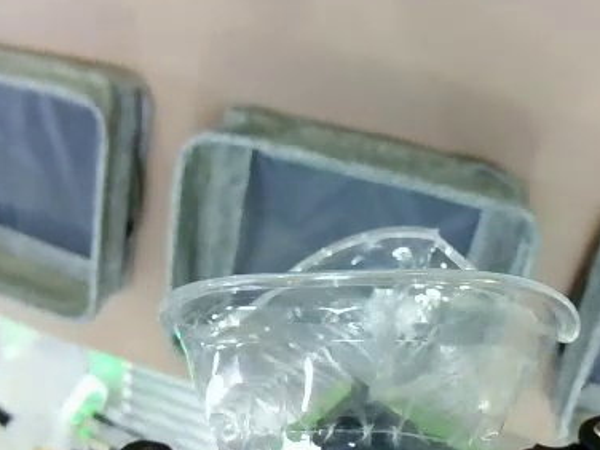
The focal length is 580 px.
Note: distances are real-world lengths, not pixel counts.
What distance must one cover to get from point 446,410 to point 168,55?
464 mm

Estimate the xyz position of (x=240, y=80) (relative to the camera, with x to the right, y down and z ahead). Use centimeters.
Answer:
(-5.3, -12.5, 49.8)

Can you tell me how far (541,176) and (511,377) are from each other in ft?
1.31

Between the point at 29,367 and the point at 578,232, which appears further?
the point at 29,367

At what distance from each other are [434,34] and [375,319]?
0.39m

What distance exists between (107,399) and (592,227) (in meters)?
0.71

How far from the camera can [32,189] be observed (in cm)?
57.8

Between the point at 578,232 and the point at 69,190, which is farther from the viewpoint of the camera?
the point at 69,190

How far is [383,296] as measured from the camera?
116 mm

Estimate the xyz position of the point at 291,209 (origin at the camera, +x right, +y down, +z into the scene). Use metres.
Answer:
(-0.008, -0.014, 0.522)

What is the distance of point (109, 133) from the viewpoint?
453mm

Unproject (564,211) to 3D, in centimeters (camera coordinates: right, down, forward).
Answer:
(23.0, -1.3, 47.6)

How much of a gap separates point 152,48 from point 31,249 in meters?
0.27

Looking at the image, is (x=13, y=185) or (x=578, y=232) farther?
(x=13, y=185)

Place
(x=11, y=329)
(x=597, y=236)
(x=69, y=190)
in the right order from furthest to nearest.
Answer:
(x=11, y=329) > (x=69, y=190) > (x=597, y=236)

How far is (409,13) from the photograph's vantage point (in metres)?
0.45

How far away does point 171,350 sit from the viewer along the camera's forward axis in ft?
2.02

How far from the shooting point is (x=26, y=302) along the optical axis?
53.8 centimetres

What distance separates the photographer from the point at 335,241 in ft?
1.72

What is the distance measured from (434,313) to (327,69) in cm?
39.3

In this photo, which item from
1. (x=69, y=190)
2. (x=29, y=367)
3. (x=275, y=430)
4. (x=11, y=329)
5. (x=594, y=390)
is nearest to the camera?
(x=275, y=430)

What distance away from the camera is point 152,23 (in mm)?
496

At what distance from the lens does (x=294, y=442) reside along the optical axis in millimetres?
104
